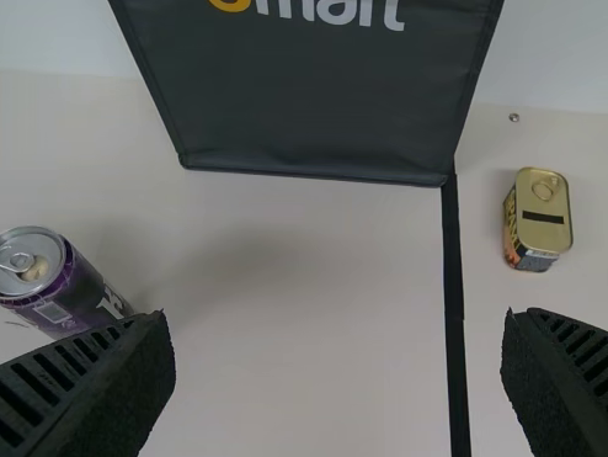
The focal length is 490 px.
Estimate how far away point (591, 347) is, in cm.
9.5
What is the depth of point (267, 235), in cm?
49.9
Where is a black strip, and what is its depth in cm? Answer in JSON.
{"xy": [452, 249], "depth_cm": 50.9}
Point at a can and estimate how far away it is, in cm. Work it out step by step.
Pixel: (33, 274)
Opposite edges: (21, 317), (82, 256)
Size in pixels = √((82 − 21)² + (317 − 256)²) = 86 px
Real size ≈ 5.3 cm
Depth = focal length × real size / size in pixels = 490 × 5.3 / 86 = 30.2 cm
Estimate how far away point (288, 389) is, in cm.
43.2
